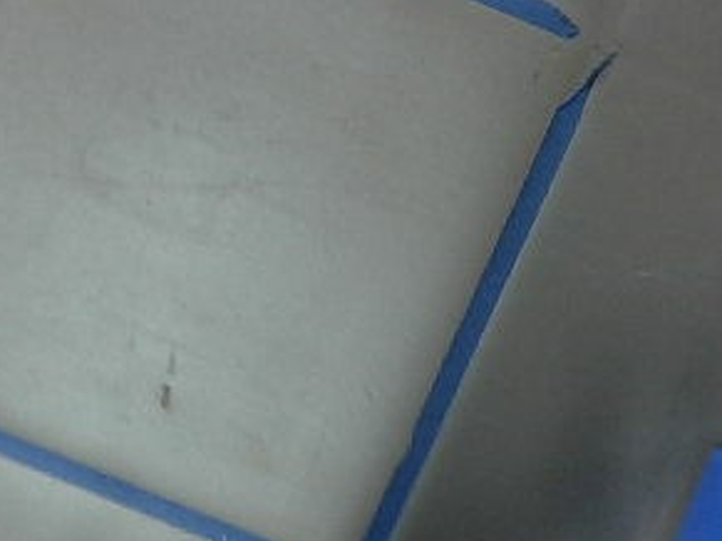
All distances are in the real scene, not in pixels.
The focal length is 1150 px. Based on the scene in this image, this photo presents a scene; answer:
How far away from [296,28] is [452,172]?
0.081 m

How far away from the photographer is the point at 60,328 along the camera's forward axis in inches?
18.30

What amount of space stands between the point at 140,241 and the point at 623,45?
0.664 ft

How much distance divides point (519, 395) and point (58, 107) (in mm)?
214

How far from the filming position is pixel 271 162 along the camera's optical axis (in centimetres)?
45.5

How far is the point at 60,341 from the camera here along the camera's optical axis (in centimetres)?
46.5

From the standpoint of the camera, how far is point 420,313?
1.491 feet

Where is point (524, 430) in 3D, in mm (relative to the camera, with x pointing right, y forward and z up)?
(66, 454, -64)

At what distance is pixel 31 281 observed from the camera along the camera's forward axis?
0.465m

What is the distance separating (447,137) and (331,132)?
45mm

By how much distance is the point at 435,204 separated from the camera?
0.452 metres

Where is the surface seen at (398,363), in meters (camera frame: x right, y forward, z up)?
(0.015, 0.456, -0.037)

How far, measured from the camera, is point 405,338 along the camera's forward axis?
455mm

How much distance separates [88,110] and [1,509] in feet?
0.546

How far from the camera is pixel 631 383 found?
17.72 inches

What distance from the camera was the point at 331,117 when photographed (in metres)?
0.453

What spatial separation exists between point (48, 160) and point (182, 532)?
0.158 meters

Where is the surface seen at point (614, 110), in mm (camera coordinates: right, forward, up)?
(97, 445, 61)
